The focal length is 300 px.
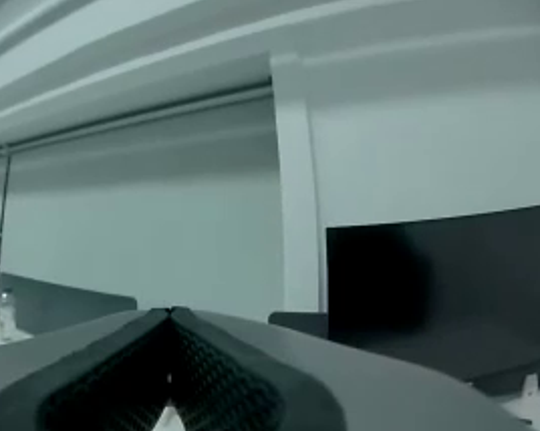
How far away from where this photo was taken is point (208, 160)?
1157 millimetres

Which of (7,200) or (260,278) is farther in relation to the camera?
(7,200)

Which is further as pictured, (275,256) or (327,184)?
(275,256)

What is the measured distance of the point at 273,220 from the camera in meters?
1.102

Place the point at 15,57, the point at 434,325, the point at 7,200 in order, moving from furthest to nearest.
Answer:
the point at 7,200 > the point at 15,57 > the point at 434,325

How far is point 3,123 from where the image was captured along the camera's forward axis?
120.2cm

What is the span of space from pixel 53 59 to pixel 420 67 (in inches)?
56.71

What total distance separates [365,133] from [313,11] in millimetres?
454

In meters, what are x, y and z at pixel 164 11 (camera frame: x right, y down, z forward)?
(-0.344, -0.734, 0.887)

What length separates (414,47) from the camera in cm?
84.2

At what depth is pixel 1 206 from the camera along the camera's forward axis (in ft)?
4.662

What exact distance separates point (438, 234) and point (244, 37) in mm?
823

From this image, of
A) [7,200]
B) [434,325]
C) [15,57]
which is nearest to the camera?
[434,325]

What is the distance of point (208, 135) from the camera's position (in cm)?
116.1

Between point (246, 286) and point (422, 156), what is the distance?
69.7 centimetres

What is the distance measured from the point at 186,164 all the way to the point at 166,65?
0.403 meters

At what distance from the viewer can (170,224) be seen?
1.178 metres

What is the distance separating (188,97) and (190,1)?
392 mm

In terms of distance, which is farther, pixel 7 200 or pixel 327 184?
pixel 7 200

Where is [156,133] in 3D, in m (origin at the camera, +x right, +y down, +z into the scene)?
(-0.480, -0.348, 1.210)

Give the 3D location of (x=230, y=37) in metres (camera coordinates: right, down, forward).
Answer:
(-0.110, -0.625, 0.958)

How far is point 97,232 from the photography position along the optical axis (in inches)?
49.23

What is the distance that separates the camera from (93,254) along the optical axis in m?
1.249
